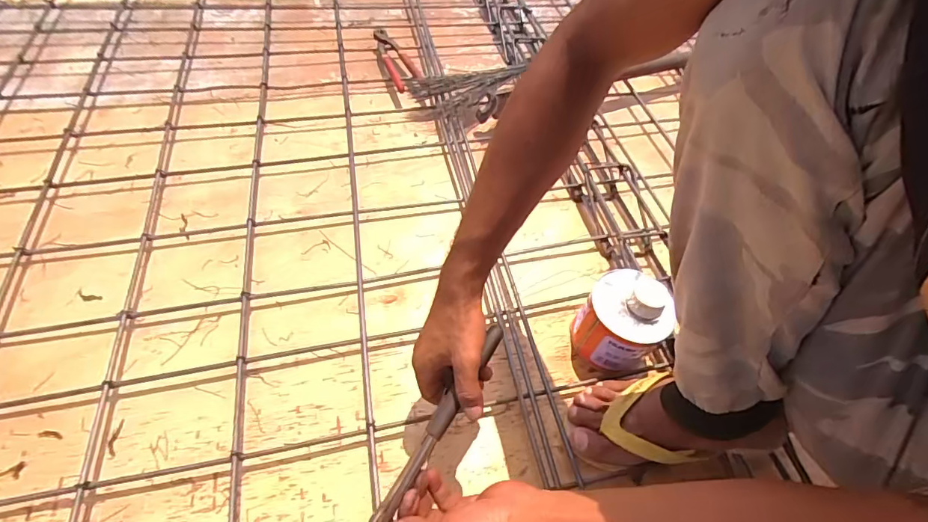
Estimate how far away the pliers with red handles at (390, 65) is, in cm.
96.0
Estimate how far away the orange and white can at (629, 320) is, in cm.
57.3
